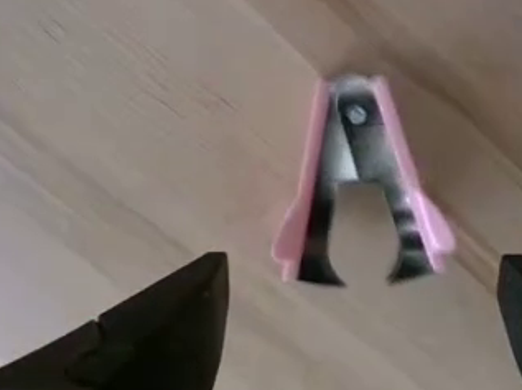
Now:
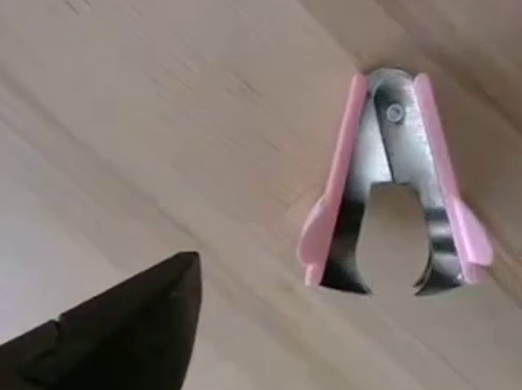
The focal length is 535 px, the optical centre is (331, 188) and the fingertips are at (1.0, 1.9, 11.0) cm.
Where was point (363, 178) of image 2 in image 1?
[331, 178]
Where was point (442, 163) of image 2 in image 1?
[404, 159]
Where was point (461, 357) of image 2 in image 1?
[436, 343]
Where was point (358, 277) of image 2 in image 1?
[331, 271]
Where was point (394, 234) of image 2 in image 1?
[364, 229]
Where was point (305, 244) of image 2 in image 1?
[280, 242]
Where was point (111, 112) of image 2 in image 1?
[92, 131]
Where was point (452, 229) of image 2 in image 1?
[417, 221]
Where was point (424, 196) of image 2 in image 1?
[390, 192]
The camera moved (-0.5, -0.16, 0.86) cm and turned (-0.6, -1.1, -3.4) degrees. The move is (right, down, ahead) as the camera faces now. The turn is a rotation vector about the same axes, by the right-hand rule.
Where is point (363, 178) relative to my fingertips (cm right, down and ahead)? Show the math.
Same point in image 1: (331, 178)
Lens distortion: small
Without the rotation = (331, 178) rotated by (0.6, 1.1, 3.4) degrees = (342, 173)
Shift in x = 342 - 363 = -21 px
Pixels from centre = 342 - 331 = 11 px
Depth = (focal length * move right - pixels from centre * move ahead) / shift = (535 * (-0.5) - 11 * 0.86) / (-21) = (-267.5 - 9.46) / (-21) = -276.96 / (-21) = 13.2 cm
Right of the camera = (x - centre x) * depth / focal length = (363 - 331) * 13.2 / 535 = 0.8 cm
Down from the camera = (y - centre y) * depth / focal length = (178 - 188) * 13.2 / 535 = -0.2 cm
From the fingertips = (right, down, depth) - fingertips = (0.8, -0.2, 13.2) - (1.0, 1.9, 11.0) = (-0.2, -2.1, 2.2) cm
Is that point where the fingertips would close? no
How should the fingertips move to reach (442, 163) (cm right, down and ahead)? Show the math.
Same point in image 1: (404, 159)
Lens distortion: small
Without the rotation = (404, 159) rotated by (0.6, 1.1, 3.4) degrees = (416, 158)
Shift in x = 416 - 442 = -26 px
Pixels from centre = 416 - 331 = 85 px
Depth = (focal length * move right - pixels from centre * move ahead) / shift = (535 * (-0.5) - 85 * 0.86) / (-26) = (-267.5 - 73.1) / (-26) = -340.6 / (-26) = 13.1 cm
Right of the camera = (x - centre x) * depth / focal length = (442 - 331) * 13.1 / 535 = 2.7 cm
Down from the camera = (y - centre y) * depth / focal length = (163 - 188) * 13.1 / 535 = -0.6 cm
From the fingertips = (right, down, depth) - fingertips = (2.7, -0.6, 13.1) - (1.0, 1.9, 11.0) = (1.7, -2.5, 2.1) cm
Is that point where the fingertips would close? no
